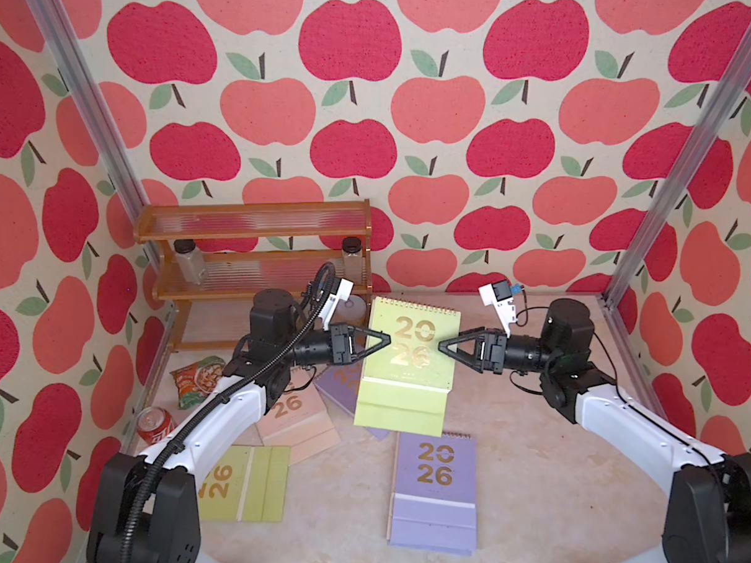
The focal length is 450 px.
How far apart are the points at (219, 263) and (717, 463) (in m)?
1.086
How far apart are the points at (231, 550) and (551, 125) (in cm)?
104.3
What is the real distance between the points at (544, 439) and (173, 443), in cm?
76.4
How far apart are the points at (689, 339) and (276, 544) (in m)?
0.937
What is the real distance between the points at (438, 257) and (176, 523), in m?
0.913
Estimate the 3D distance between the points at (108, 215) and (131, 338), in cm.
27.4
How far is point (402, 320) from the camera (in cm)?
75.1
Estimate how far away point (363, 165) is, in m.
1.001
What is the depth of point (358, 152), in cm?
97.3
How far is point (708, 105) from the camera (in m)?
0.879
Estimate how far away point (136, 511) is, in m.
0.422
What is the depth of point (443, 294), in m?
1.261
